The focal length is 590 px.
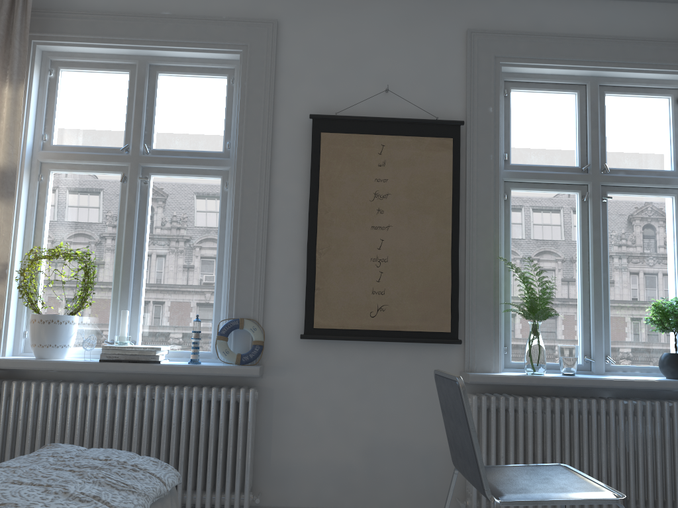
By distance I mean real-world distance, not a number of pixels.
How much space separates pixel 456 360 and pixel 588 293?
81cm

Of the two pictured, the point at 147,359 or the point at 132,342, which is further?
the point at 132,342

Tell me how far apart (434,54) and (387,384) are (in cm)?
173

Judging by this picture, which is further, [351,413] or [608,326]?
[608,326]

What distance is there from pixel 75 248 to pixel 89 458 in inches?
73.6

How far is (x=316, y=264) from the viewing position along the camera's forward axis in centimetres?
289

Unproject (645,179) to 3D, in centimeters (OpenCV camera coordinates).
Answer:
(163, -45, 312)

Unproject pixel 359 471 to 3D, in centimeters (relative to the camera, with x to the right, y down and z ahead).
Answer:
(10, 100, 283)

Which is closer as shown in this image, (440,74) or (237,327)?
(237,327)

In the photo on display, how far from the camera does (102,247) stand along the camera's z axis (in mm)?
3038

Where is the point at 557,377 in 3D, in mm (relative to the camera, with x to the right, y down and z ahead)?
(1017, 524, 2729)

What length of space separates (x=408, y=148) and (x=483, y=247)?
63 centimetres

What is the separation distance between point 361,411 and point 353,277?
65 cm

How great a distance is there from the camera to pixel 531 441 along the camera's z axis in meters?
2.72

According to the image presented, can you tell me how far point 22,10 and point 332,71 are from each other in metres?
1.52

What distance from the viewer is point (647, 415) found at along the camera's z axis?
2760mm

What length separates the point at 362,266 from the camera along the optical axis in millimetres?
2902

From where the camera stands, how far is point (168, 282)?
9.93ft

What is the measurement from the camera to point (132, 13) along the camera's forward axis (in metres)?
3.04

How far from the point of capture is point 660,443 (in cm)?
274

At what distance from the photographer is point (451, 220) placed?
2943 mm

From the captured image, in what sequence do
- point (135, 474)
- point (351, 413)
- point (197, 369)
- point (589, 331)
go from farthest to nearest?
point (589, 331)
point (351, 413)
point (197, 369)
point (135, 474)

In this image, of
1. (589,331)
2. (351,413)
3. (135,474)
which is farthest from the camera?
(589,331)
